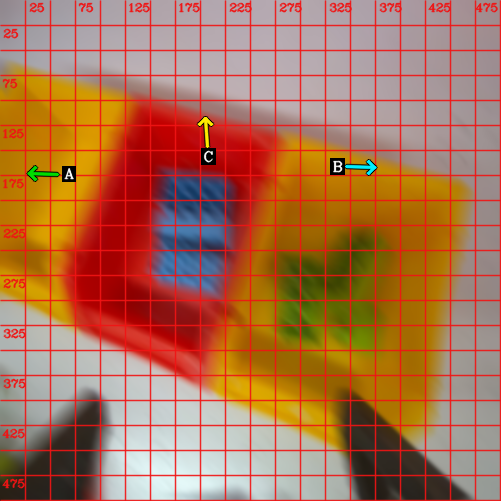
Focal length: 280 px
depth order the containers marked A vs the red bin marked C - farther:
The containers.
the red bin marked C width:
11.8 centimeters.
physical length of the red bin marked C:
18.1 centimeters.
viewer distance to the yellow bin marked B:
18.6 centimeters.
